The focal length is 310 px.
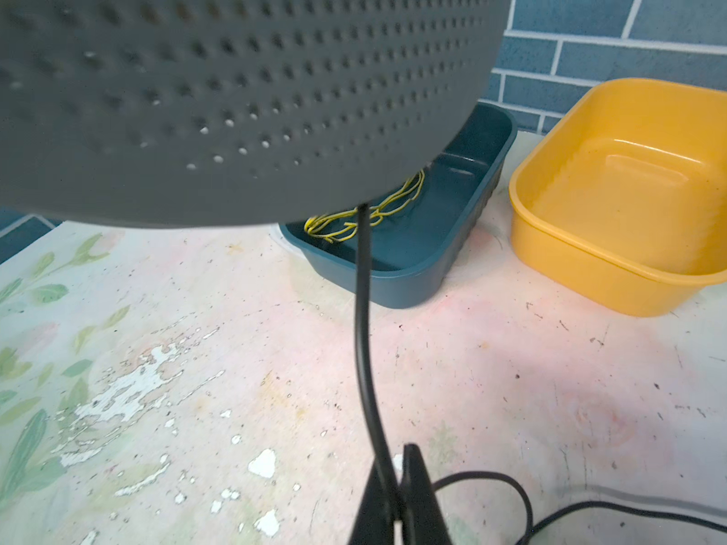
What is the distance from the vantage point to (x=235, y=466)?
0.23 m

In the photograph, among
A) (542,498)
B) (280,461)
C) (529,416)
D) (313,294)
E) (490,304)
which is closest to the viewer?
(542,498)

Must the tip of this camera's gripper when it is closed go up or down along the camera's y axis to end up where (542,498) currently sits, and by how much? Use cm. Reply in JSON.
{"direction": "down", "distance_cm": 7.9}

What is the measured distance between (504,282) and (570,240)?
0.07 m

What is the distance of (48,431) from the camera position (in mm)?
289

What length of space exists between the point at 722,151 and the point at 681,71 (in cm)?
8.8

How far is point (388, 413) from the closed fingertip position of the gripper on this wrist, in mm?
146

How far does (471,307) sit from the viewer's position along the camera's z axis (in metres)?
0.27

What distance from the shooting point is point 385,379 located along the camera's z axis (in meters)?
0.24

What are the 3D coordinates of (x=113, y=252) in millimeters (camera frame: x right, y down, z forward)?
(-311, -22, 423)

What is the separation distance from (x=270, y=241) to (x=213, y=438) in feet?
0.65

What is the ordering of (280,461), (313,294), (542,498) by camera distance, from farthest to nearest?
1. (313,294)
2. (280,461)
3. (542,498)

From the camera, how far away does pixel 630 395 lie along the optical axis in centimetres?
19.8

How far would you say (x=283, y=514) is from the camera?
208mm

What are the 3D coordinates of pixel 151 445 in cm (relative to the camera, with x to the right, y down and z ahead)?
(-16.8, 13.0, 25.9)

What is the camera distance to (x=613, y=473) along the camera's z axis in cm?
17.6

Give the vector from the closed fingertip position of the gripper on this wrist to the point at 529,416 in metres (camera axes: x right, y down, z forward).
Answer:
(0.111, 0.042, 0.114)

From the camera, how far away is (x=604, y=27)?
314 mm

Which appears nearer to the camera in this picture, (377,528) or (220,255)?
(377,528)

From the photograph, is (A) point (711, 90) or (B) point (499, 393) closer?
(B) point (499, 393)

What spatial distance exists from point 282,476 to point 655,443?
10.06 inches

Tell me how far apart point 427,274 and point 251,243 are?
9.23 inches

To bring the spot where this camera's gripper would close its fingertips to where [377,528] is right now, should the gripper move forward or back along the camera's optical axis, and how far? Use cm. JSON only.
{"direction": "back", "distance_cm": 3.1}

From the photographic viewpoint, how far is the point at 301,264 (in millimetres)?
341

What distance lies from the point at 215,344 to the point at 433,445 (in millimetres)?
216

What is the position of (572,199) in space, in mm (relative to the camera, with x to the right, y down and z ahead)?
(224, -73, 309)

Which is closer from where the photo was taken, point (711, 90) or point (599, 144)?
point (711, 90)
